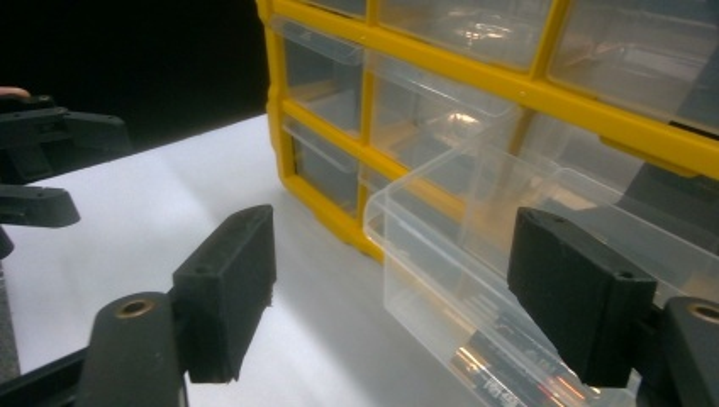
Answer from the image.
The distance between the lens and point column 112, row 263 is 35.7 centimetres.
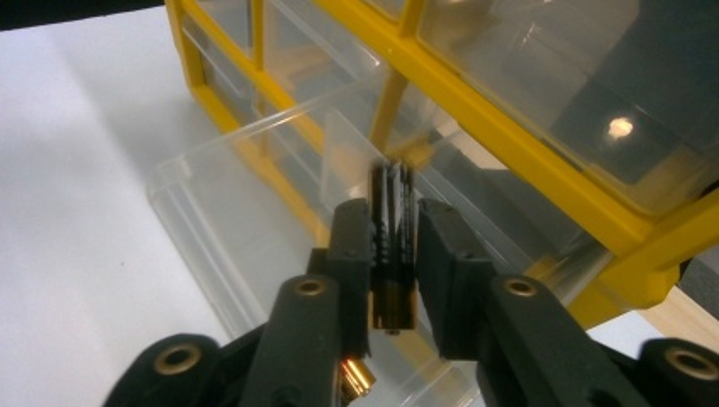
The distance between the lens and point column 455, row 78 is 14.9 centimetres.
